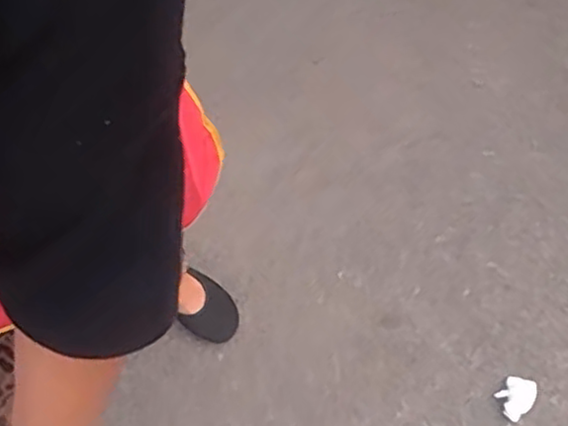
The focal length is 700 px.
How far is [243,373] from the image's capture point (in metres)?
1.219

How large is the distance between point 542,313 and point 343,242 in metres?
0.382

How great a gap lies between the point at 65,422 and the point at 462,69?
1.250 metres

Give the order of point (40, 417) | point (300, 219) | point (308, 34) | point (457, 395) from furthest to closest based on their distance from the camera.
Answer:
point (308, 34) > point (300, 219) > point (457, 395) > point (40, 417)

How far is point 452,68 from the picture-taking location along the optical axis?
4.983ft

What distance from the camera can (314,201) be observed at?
1347mm

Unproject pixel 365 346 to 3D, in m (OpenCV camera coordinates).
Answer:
(0.146, 0.238, 1.245)

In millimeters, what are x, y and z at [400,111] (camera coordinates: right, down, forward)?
(241, -211, 1471)

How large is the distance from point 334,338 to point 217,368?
8.52 inches

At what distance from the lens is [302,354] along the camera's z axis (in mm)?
1238

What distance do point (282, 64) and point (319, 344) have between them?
58.3cm

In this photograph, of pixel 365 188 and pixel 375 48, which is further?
pixel 375 48

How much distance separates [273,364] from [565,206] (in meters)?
0.657

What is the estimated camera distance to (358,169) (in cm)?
140.0

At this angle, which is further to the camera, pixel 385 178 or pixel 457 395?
pixel 385 178

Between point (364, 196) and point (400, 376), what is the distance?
35.7cm

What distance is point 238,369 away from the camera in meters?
1.220

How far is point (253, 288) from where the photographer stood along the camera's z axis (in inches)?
49.71

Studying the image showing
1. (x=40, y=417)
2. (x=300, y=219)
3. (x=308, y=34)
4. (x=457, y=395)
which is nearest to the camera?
(x=40, y=417)

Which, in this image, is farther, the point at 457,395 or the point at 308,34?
the point at 308,34

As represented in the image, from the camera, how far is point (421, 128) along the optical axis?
1.451 metres

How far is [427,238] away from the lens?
1.348 metres

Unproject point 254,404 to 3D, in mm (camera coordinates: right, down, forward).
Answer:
(-51, 333, 1203)
